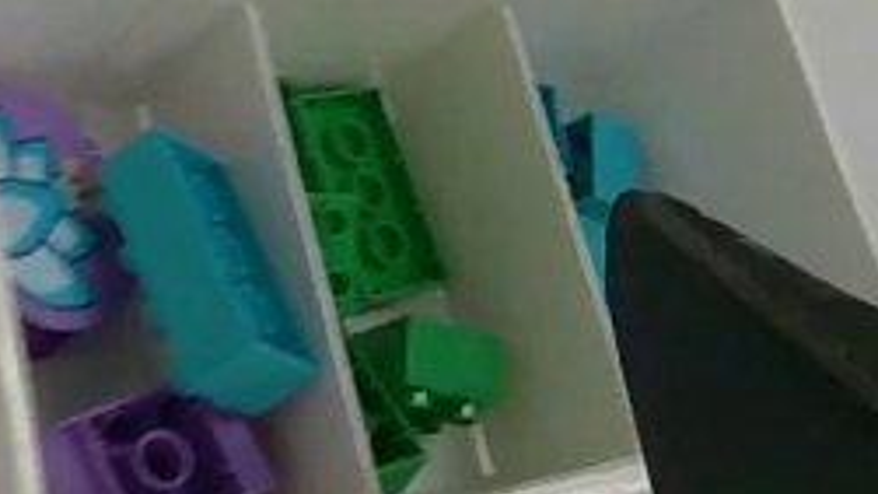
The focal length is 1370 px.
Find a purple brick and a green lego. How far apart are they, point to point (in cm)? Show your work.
Purple brick: at (148, 471), depth ~ 31.1 cm
Green lego: at (435, 366), depth ~ 36.3 cm
Offset in the image plane ~ 7.2 cm
Depth offset = 36.3 - 31.1 = 5.2 cm
Distance = sqrt(offset in the image plane**2 + depth offset**2) = sqrt(7.2**2 + 5.2**2) = 8.9 cm
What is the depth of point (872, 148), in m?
0.57
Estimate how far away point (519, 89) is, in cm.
38.0
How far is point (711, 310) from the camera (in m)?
0.12
